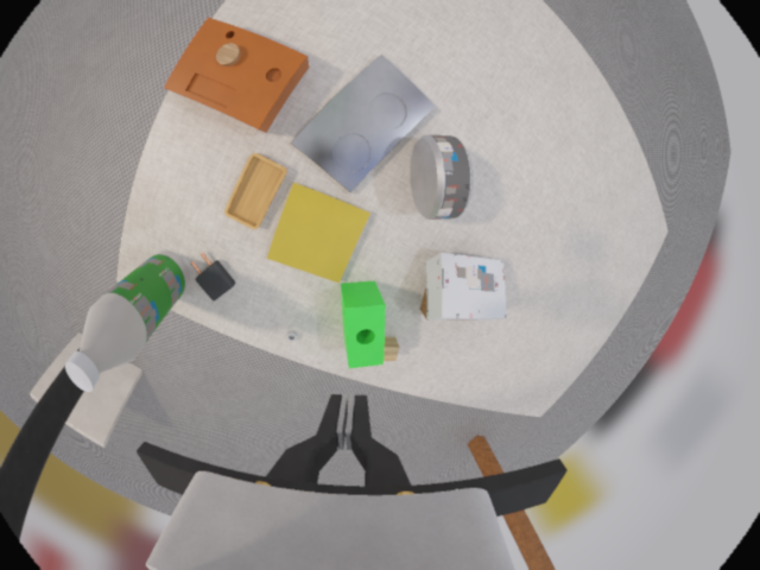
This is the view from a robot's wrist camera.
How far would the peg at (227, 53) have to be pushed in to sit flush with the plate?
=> 0.8 cm
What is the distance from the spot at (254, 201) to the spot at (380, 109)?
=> 16.3 cm
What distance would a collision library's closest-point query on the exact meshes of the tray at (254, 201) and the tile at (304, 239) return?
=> 1.1 cm
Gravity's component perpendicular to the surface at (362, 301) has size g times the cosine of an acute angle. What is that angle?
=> 89 degrees
